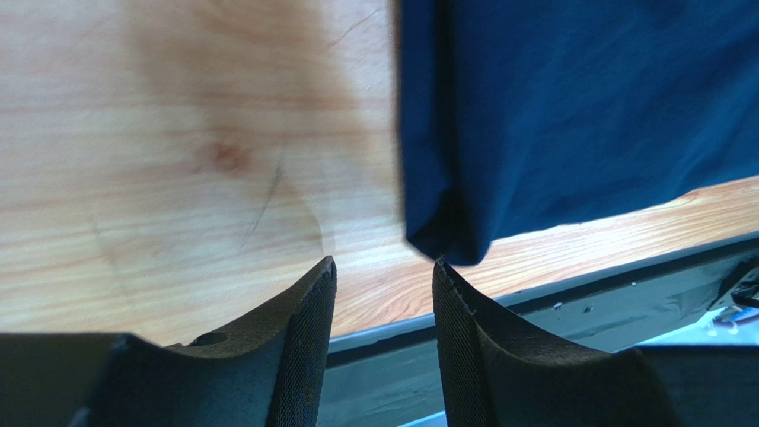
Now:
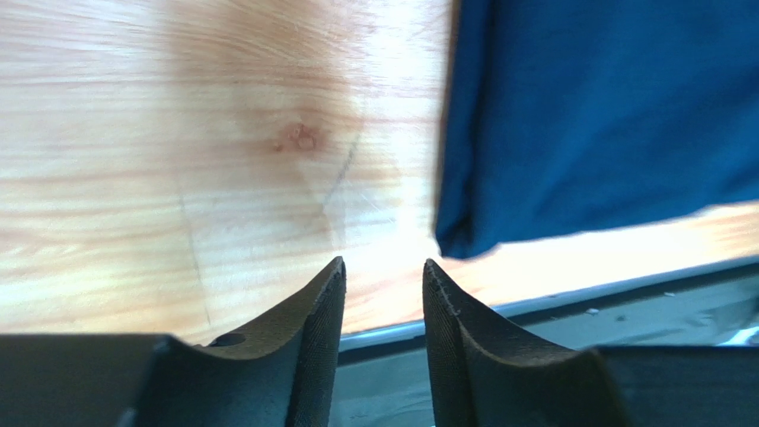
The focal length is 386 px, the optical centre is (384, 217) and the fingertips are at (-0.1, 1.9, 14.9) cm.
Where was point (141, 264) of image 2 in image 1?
[62, 294]
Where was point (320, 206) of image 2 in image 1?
[252, 224]
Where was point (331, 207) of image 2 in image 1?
[264, 225]
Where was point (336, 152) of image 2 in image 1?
[262, 170]
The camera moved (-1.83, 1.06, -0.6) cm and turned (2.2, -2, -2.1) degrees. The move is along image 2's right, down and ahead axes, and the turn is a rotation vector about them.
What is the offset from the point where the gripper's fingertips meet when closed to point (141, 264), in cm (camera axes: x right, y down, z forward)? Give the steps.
Same point in image 1: (62, 294)
Lens distortion: small
Without the rotation = (62, 294) rotated by (-2.2, 2, 2.1) degrees = (79, 296)
Disparity in x = 79 - 141 = -62 px
Pixels from centre = 79 - 384 = -305 px
Depth = (focal length * move right - pixels from centre * move ahead) / disparity = (386 * (-1.83) - (-305) * (-0.6)) / (-62) = (-706.38 - 183) / (-62) = -889.38 / (-62) = 14.3 cm
Right of the camera = (x - centre x) * depth / focal length = (141 - 384) * 14.3 / 386 = -9.0 cm
Down from the camera = (y - centre y) * depth / focal length = (264 - 217) * 14.3 / 386 = 1.7 cm
From the fingertips = (right, down, depth) - fingertips = (-9.0, 1.7, 14.3) - (-0.1, 1.9, 14.9) = (-8.9, -0.2, -0.6) cm
Is that point where the fingertips would close? no
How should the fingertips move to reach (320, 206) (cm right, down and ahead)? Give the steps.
Same point in image 1: (252, 224)
Lens distortion: small
Without the rotation = (252, 224) rotated by (-2.2, 2, 2.1) degrees = (266, 234)
Disparity in x = 266 - 320 = -54 px
Pixels from centre = 266 - 384 = -118 px
Depth = (focal length * move right - pixels from centre * move ahead) / disparity = (386 * (-1.83) - (-118) * (-0.6)) / (-54) = (-706.38 - 70.8) / (-54) = -777.18 / (-54) = 14.4 cm
Right of the camera = (x - centre x) * depth / focal length = (320 - 384) * 14.4 / 386 = -2.4 cm
Down from the camera = (y - centre y) * depth / focal length = (206 - 217) * 14.4 / 386 = -0.4 cm
From the fingertips = (right, down, depth) - fingertips = (-2.4, -0.4, 14.4) - (-0.1, 1.9, 14.9) = (-2.3, -2.3, -0.5) cm
Is that point where the fingertips would close? no
